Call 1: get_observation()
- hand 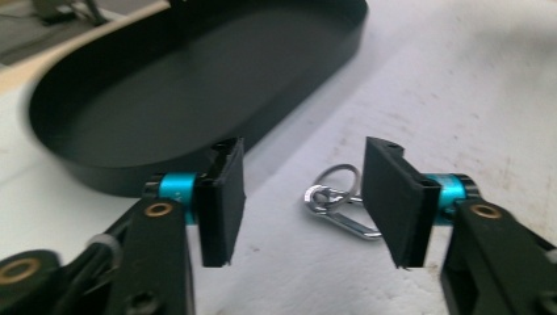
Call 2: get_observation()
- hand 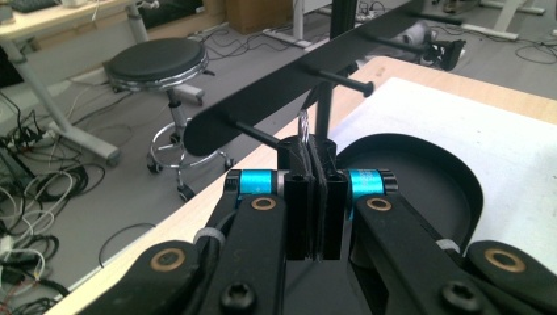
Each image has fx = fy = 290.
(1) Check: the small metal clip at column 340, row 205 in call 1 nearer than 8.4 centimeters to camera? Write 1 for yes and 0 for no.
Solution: 0
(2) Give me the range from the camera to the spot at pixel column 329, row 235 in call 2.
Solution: About 8.5 centimeters.
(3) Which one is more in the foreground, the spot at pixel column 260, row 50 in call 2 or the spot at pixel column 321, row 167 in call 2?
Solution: Looks like the spot at pixel column 321, row 167 in call 2.
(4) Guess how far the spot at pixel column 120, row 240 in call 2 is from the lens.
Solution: 97.7 centimeters.
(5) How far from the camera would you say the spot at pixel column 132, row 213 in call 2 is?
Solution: I'd estimate 106.3 centimeters.
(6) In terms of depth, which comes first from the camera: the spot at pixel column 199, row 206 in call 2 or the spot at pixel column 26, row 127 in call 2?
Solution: That's the spot at pixel column 199, row 206 in call 2.
